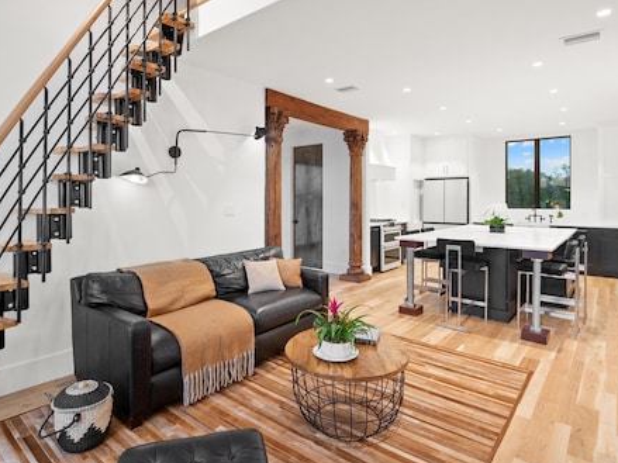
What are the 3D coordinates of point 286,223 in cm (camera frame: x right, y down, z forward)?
(-45, -19, 755)

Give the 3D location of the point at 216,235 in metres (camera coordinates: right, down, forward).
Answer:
(-1.04, 0.04, 4.28)

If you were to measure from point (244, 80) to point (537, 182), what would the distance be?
6.45 metres

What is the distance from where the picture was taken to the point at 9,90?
9.09ft

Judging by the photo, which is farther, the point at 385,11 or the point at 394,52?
the point at 394,52

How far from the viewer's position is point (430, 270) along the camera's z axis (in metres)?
7.25

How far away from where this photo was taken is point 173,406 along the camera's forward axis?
2734 millimetres

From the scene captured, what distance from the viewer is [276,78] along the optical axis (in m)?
4.38

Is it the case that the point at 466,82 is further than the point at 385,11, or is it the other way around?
the point at 466,82

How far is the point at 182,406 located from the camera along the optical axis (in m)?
2.73

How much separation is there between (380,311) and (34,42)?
14.4 ft

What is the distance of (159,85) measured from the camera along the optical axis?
3.05 meters

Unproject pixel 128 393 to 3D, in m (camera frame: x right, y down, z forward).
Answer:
(-1.12, 1.00, 2.43)

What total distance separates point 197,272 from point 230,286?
14.9 inches

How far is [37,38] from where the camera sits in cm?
288

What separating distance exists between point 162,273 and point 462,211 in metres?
6.73

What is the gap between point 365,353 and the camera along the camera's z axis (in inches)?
95.7

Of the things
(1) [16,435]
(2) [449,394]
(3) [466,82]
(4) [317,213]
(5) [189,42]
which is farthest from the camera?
(4) [317,213]

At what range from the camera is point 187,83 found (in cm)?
390

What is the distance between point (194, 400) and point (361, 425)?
1155 mm

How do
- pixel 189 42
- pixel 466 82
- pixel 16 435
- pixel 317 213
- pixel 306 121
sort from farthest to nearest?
1. pixel 317 213
2. pixel 306 121
3. pixel 466 82
4. pixel 189 42
5. pixel 16 435

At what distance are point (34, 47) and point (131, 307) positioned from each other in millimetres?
2165
